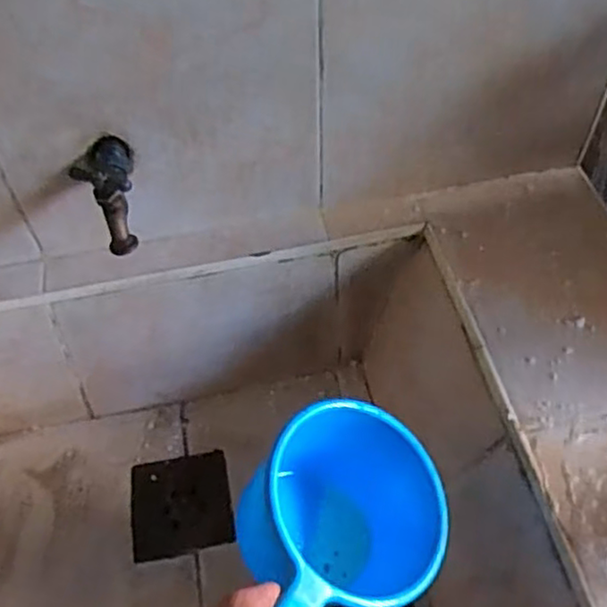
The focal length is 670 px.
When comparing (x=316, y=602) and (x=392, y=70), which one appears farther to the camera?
(x=392, y=70)

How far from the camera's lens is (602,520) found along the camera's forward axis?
53.0 centimetres

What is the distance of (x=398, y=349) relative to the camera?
30.06 inches

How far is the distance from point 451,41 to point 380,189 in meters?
0.190

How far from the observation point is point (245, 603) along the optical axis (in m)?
0.412

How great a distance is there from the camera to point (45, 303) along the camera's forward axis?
70.1 centimetres

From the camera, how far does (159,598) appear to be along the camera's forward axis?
2.253 feet

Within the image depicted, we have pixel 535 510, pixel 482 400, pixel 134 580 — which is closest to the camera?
pixel 535 510

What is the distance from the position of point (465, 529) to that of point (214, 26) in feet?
1.644

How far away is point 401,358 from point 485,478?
0.183 meters

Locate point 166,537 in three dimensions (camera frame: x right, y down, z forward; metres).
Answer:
(-0.147, 0.252, 0.723)

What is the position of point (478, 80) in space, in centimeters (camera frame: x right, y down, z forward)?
(17.0, -21.6, 65.8)

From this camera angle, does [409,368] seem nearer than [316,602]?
No

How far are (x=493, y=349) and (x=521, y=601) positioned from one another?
0.215 metres

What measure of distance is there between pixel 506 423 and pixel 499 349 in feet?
0.247

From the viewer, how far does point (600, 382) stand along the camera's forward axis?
0.609m

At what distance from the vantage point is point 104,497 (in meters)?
0.752

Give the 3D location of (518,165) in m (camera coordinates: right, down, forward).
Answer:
(0.250, -0.159, 0.784)

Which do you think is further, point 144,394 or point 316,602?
point 144,394

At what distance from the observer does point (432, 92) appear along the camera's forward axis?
0.657 m

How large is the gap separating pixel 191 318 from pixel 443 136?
340 mm

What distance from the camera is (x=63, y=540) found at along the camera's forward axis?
72.6cm

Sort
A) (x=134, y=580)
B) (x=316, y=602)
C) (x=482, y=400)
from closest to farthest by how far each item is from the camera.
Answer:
(x=316, y=602) < (x=482, y=400) < (x=134, y=580)
